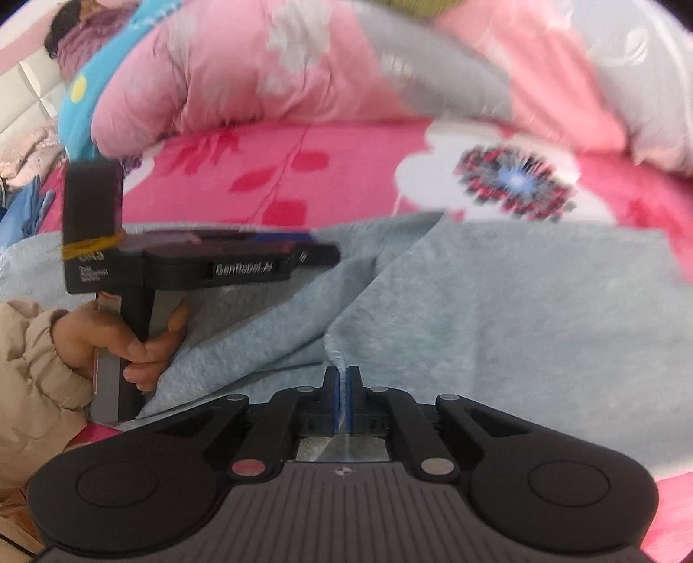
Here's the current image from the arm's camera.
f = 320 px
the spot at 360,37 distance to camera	282 millimeters
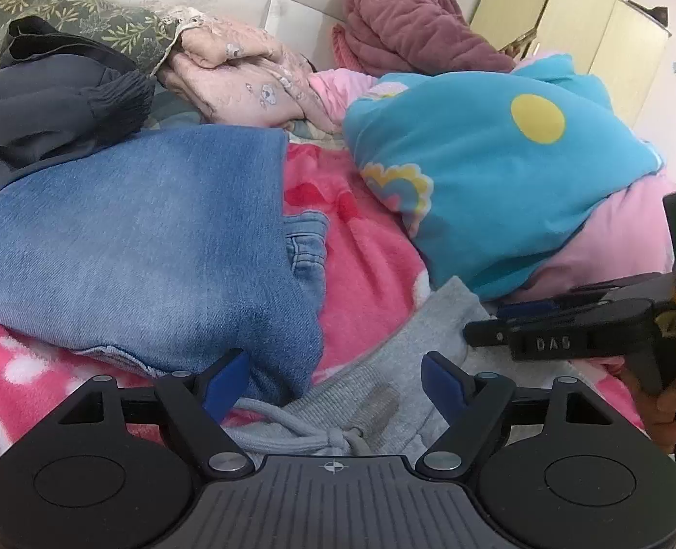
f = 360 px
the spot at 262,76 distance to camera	391 millimeters
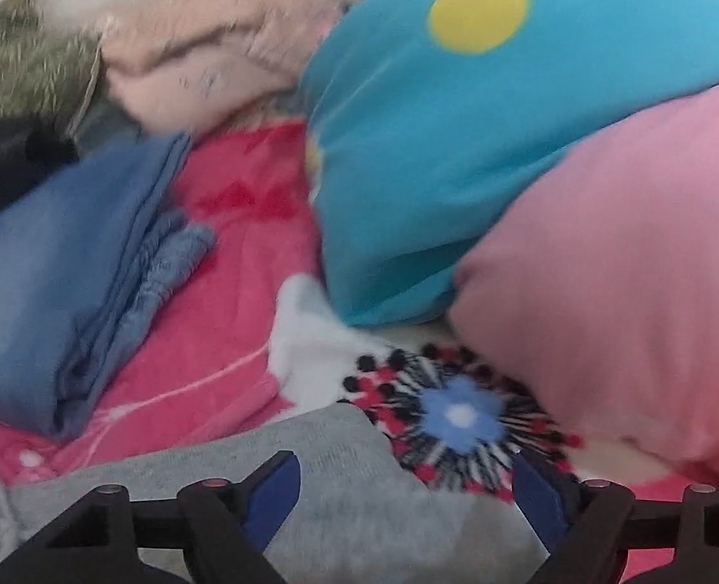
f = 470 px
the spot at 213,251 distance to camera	325 millimeters
